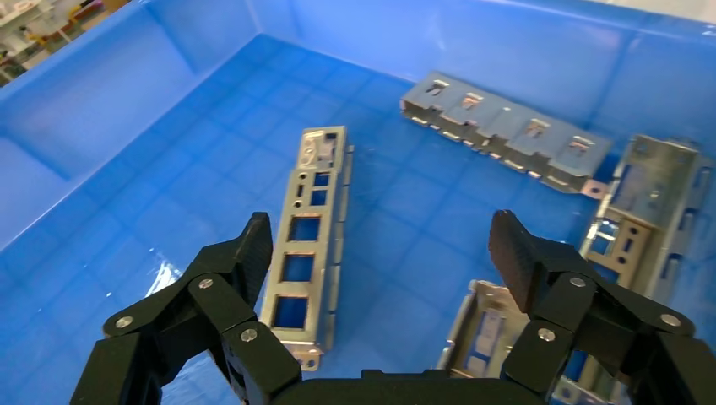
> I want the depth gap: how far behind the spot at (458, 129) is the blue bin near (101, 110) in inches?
1.5
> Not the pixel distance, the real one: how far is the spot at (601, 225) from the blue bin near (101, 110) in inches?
12.7
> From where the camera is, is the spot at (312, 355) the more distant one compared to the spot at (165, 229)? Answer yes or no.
no
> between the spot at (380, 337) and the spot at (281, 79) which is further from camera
spot at (281, 79)
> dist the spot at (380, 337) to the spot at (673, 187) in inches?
6.4
